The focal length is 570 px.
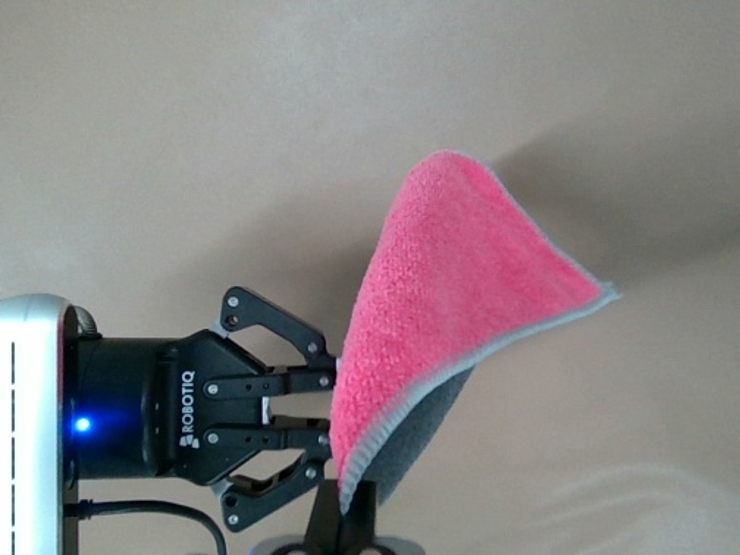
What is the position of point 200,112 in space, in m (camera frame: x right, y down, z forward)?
(-0.167, -0.163, 0.574)

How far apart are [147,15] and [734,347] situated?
642mm

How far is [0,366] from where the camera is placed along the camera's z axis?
0.848 ft

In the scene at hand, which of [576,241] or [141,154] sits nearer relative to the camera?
[576,241]

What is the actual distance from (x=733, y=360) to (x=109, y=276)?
26.49 inches

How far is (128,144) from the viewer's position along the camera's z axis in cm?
60.5

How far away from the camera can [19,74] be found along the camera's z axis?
607 mm

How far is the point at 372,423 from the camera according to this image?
0.507 feet

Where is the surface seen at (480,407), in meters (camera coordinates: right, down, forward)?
(0.121, 0.142, 0.612)

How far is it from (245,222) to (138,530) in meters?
0.436

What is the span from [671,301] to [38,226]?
68.8 cm

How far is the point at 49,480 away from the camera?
259 mm

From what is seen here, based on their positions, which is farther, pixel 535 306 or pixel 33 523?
pixel 33 523

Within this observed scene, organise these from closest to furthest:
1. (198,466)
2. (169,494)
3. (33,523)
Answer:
(33,523)
(198,466)
(169,494)

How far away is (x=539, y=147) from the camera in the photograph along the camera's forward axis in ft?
1.676

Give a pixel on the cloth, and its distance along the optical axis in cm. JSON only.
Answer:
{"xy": [442, 307], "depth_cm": 19.4}

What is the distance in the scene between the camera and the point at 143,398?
276 mm

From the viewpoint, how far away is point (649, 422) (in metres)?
0.571
